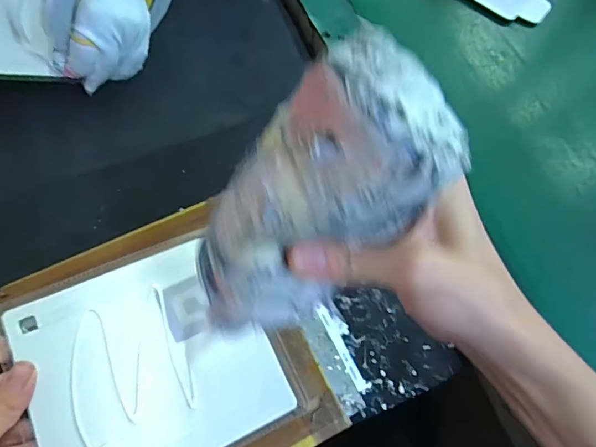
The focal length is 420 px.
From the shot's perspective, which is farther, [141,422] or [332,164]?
[141,422]

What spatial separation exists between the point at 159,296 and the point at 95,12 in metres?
0.246

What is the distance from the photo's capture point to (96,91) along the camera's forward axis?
0.425 metres

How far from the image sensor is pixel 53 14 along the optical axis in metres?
0.338

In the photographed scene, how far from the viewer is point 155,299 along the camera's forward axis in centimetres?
30.8

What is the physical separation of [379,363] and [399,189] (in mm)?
249

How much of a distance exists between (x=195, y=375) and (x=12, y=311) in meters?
0.132

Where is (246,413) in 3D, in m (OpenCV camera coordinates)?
(-0.035, 0.130, 0.288)

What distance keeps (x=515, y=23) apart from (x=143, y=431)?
1.799ft

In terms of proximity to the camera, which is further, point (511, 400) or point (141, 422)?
point (141, 422)

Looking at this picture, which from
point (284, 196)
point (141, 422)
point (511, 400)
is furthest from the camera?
point (141, 422)

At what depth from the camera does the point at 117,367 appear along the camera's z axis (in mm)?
288

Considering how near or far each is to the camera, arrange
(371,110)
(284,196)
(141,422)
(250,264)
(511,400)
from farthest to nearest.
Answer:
(141,422) → (511,400) → (250,264) → (284,196) → (371,110)

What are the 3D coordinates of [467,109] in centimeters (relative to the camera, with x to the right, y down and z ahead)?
(18.7, -12.5, 46.5)

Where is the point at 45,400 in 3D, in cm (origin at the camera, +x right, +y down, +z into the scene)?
(-16.5, 11.5, 27.5)

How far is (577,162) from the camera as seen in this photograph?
0.437 m

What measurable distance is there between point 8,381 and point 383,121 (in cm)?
28.0

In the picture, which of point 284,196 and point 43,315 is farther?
point 43,315

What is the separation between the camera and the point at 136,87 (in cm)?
43.5

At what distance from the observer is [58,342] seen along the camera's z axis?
11.37 inches

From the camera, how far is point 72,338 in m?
0.291

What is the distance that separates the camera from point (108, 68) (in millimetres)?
402

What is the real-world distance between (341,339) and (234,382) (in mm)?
112
